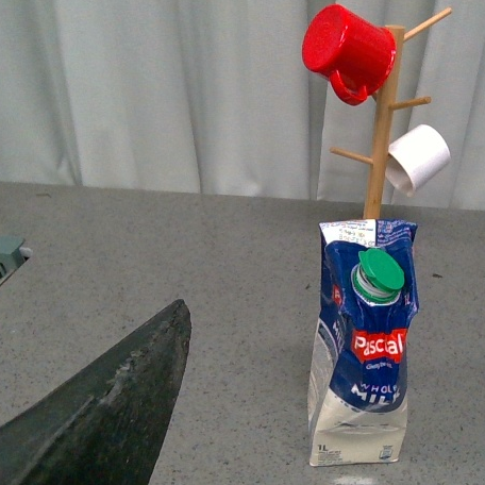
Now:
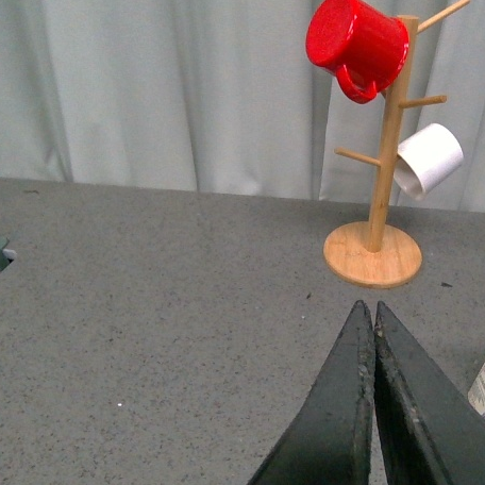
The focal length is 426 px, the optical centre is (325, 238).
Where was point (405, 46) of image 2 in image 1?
[392, 53]
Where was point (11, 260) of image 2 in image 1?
[27, 257]
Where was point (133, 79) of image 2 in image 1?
[140, 87]
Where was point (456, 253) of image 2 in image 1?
[447, 247]
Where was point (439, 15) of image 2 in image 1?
[424, 24]
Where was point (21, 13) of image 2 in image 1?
[37, 27]
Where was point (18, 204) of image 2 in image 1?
[31, 206]
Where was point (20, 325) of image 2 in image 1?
[39, 315]
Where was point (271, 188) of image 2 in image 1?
[271, 189]
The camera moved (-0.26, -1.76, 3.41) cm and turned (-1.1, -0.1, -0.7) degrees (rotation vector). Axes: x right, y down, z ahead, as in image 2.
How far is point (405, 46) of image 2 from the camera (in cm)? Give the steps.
In image 1: (392, 53)
Lens distortion: small
With the camera's turn undone = (392, 53) rotated by (1.1, 0.1, 0.7) degrees = (396, 44)
Shift in x = 396 - 405 = -9 px, too small to triangulate
Depth ≈ 39.3 cm
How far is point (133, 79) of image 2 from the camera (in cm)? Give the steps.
In image 1: (140, 87)
Lens distortion: small
With the camera's turn undone = (140, 87) rotated by (1.1, 0.1, 0.7) degrees = (141, 76)
Shift in x = 141 - 133 = 8 px, too small to triangulate
Depth ≈ 58.3 cm
